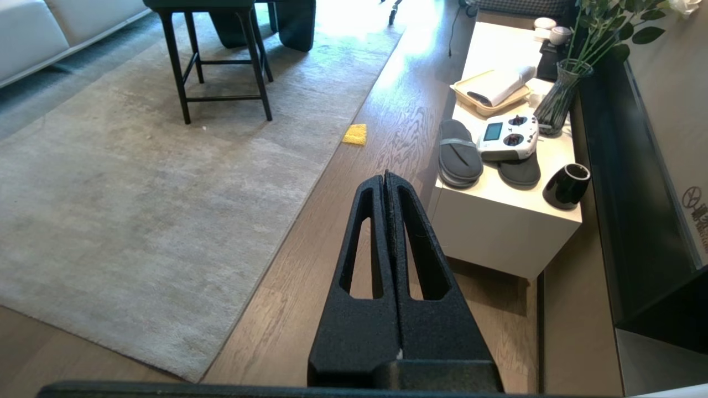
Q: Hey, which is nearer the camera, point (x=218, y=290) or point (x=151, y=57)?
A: point (x=218, y=290)
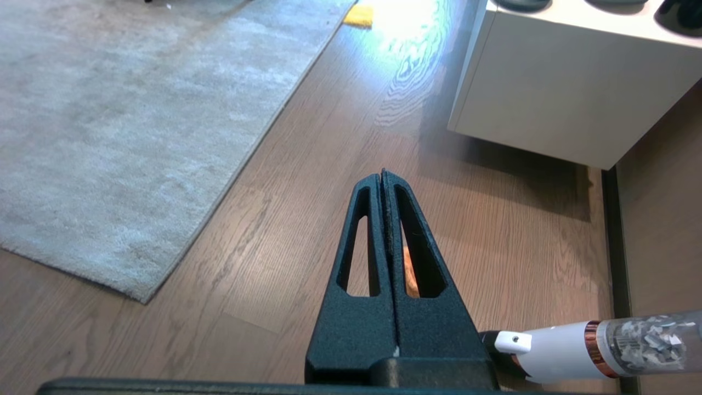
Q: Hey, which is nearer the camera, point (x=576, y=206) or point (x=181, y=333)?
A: point (x=181, y=333)
